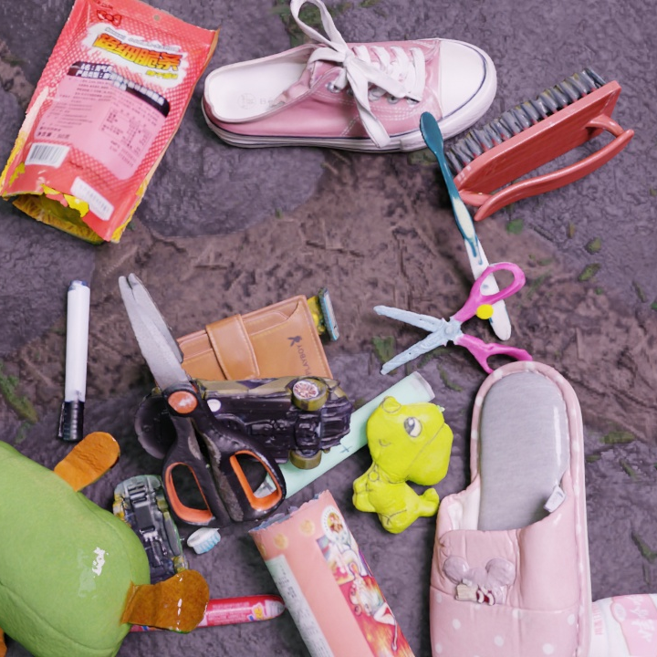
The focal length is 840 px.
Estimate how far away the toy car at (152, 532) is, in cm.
64.1
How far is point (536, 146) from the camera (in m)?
0.63
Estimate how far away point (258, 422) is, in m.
0.59
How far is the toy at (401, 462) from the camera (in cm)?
63.5
